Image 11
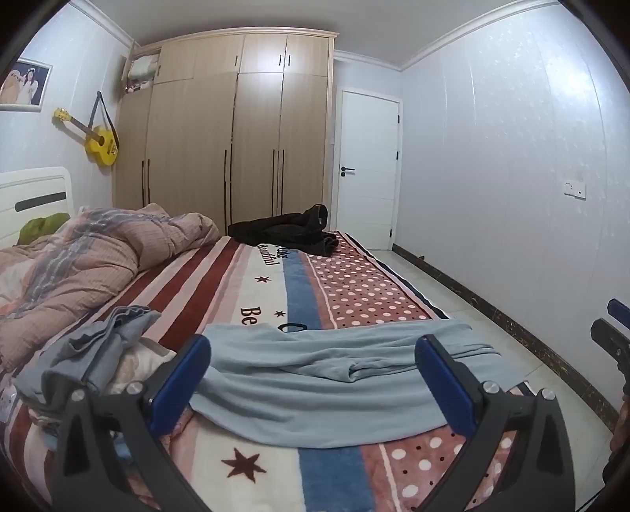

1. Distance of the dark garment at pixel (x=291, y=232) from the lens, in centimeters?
113 centimetres
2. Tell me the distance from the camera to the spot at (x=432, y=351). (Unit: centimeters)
9 centimetres
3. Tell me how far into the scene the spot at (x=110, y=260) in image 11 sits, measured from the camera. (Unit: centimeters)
63 centimetres
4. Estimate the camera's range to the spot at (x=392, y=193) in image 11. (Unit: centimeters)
290 centimetres
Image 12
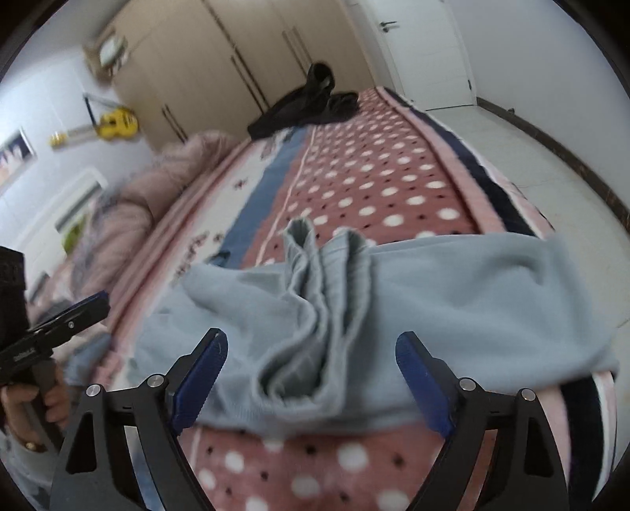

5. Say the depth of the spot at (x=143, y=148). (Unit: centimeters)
182 centimetres
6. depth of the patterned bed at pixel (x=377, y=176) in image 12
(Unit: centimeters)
32 centimetres
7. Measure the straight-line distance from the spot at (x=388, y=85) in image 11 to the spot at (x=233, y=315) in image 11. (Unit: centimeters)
320 centimetres
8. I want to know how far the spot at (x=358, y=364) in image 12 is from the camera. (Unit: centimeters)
13 centimetres
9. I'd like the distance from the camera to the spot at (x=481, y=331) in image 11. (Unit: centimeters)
133 centimetres
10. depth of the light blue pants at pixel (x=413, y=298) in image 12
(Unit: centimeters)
15 centimetres
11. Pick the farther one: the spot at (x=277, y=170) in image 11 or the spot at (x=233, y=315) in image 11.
the spot at (x=277, y=170) in image 11
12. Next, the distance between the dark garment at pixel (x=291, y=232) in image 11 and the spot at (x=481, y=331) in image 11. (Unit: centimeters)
142 centimetres
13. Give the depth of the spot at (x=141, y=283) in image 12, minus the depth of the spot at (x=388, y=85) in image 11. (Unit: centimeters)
-187 centimetres
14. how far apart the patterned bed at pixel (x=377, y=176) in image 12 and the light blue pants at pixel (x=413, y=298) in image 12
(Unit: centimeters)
23 centimetres
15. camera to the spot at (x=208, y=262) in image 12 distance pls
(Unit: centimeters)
37 centimetres
